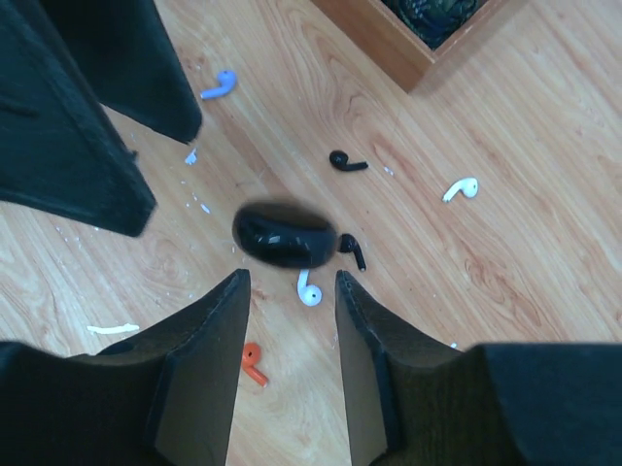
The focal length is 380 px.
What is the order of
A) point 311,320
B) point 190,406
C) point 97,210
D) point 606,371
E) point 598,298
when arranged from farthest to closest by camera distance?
point 598,298, point 311,320, point 97,210, point 190,406, point 606,371

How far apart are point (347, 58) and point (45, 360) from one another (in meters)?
0.341

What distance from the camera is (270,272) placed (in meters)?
0.288

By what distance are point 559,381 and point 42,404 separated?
0.160 feet

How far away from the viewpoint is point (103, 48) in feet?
0.437

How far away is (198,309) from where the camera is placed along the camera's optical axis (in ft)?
0.336

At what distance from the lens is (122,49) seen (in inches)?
5.28

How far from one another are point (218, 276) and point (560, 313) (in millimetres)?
286

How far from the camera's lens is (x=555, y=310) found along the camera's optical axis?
1.044ft

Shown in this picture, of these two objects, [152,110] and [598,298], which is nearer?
[152,110]

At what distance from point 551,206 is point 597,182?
0.187 ft

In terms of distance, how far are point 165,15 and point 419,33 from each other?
208 millimetres

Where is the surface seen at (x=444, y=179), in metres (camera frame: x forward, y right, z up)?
(0.324, 0.117, 0.044)

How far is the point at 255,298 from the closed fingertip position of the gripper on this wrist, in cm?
14.1

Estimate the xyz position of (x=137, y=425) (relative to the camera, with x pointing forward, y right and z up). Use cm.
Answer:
(5.7, -2.6, -3.0)

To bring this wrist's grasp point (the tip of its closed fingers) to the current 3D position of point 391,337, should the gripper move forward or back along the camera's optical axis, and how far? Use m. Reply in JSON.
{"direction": "back", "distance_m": 0.065}

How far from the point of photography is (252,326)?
0.914 feet

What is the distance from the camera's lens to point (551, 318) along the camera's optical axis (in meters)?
0.316

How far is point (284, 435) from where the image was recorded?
0.269 meters

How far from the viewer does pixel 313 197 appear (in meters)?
0.303

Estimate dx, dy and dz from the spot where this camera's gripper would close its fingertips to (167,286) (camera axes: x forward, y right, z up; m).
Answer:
(0.125, -0.096, -0.022)

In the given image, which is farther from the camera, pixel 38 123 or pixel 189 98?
pixel 189 98

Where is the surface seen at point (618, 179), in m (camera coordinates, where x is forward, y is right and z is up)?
(0.351, 0.292, 0.048)

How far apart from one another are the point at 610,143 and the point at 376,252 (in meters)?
0.261

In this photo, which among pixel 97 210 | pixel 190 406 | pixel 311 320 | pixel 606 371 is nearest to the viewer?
pixel 606 371

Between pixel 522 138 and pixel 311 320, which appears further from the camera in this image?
pixel 522 138

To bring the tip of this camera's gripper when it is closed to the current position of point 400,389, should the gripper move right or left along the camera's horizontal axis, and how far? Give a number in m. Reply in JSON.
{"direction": "right", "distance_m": 0.018}
